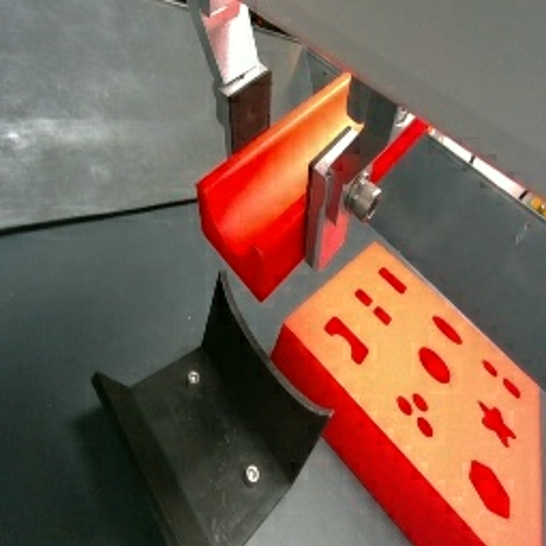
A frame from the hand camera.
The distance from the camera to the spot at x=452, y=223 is 54.7 centimetres.
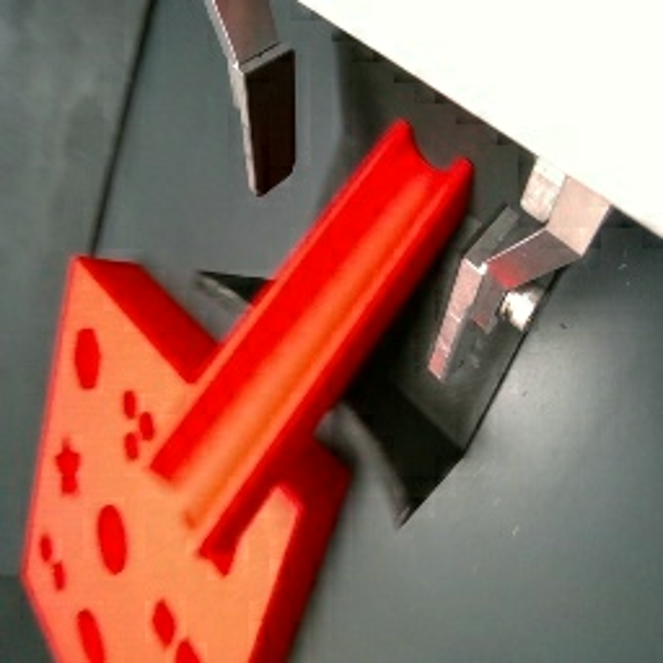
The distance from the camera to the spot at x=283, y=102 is 13.7 centimetres.
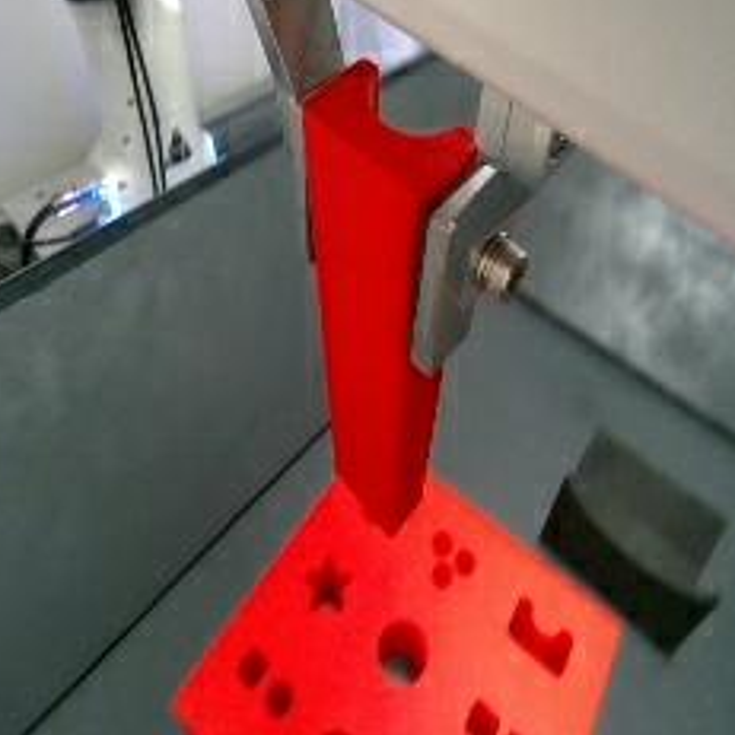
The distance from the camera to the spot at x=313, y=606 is 37.2 centimetres.
